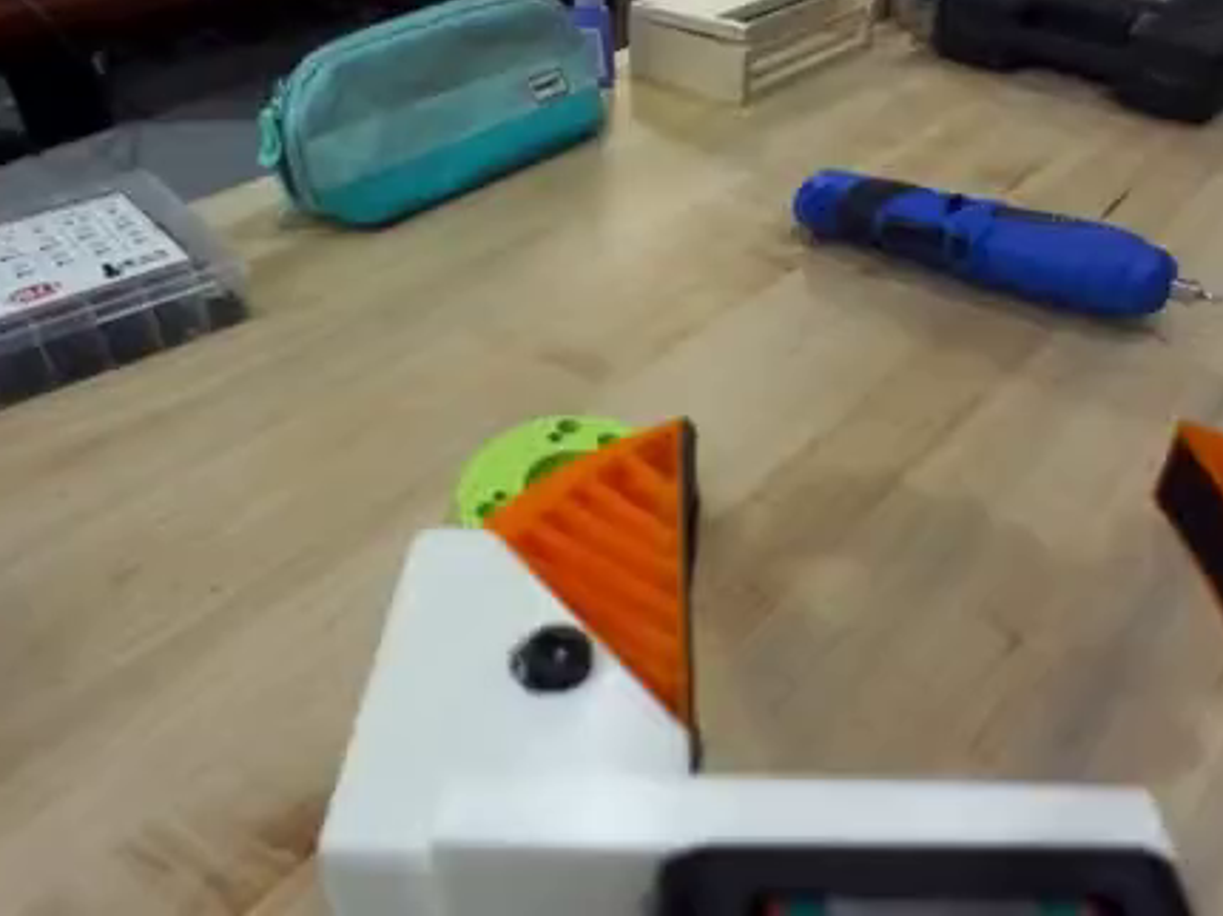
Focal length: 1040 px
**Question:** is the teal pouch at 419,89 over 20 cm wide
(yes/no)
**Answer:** no

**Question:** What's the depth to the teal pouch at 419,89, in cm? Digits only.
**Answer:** 61

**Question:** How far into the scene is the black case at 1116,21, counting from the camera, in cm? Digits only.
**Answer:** 78

